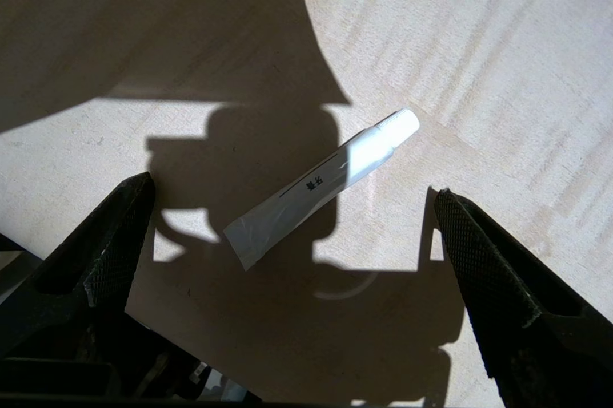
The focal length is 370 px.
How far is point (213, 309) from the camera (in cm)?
13.5
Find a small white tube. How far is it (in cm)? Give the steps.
Location: (321, 186)
Edges: (234, 250), (411, 111)
Size in pixels = sqrt((411 - 234)^2 + (250 - 111)^2) = 225 px
True size: about 7.4 cm
Depth = focal length * true size / size in pixels = 370 * 7.4 / 225 = 12.2 cm
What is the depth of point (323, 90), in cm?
12.6
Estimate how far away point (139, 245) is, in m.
0.107
